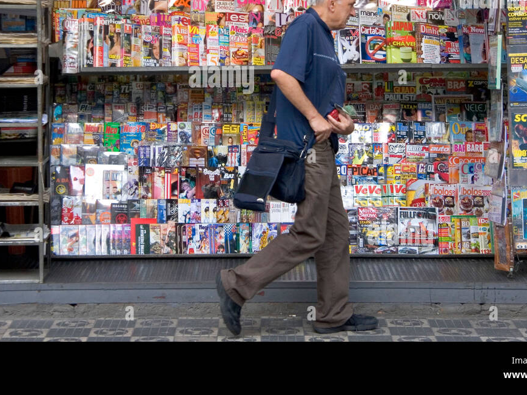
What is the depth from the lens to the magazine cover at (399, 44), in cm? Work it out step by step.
Edge pixels: (400, 21), (400, 63)
Real span across the view ≈ 28.3 cm
Span in the image = 63 − 21 = 42 px
Focal length ≈ 800 px
Distance from the camera = focal length × real span ÷ span in the image = 800 × 28.3 ÷ 42 = 539.0 cm
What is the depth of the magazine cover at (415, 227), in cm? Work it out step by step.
Edge pixels: (418, 207), (418, 254)
Real span across the view ≈ 31.9 cm
Span in the image = 254 − 207 = 47 px
Distance from the camera = focal length × real span ÷ span in the image = 800 × 31.9 ÷ 47 = 543.0 cm
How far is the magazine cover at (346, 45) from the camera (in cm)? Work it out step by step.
Edge pixels: (348, 27), (349, 63)
Real span across the view ≈ 24.4 cm
Span in the image = √((349 − 348)² + (63 − 27)²) = 36 px
Distance from the camera = focal length × real span ÷ span in the image = 800 × 24.4 ÷ 36 = 542.2 cm
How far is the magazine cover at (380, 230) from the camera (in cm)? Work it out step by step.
Edge pixels: (378, 207), (378, 253)
Real span across the view ≈ 31.7 cm
Span in the image = 253 − 207 = 46 px
Distance from the camera = focal length × real span ÷ span in the image = 800 × 31.7 ÷ 46 = 551.3 cm
